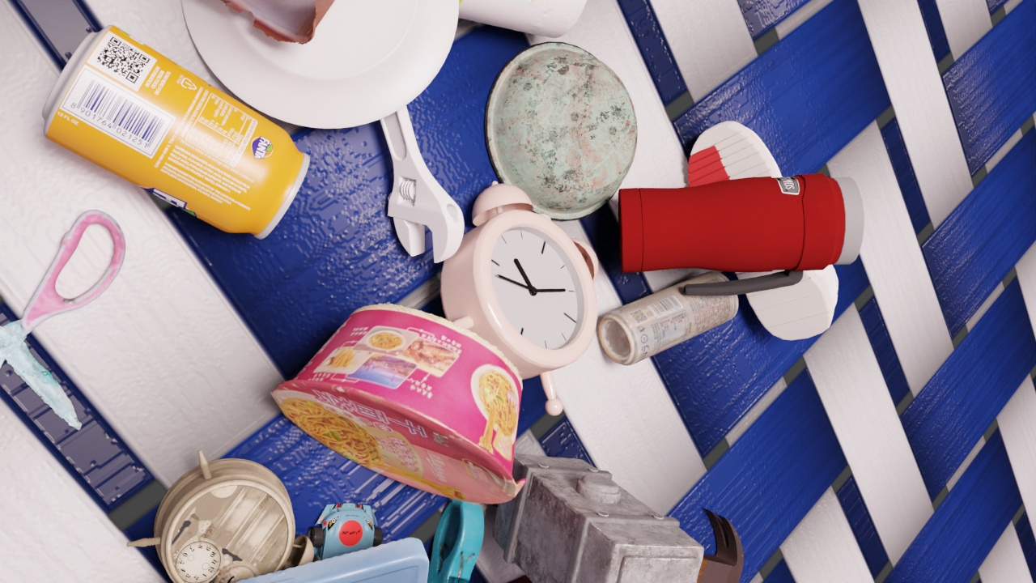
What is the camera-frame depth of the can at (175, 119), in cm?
47.4
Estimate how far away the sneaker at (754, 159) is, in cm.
76.1
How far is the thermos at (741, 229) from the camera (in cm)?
66.3
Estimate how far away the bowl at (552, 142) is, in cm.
64.9
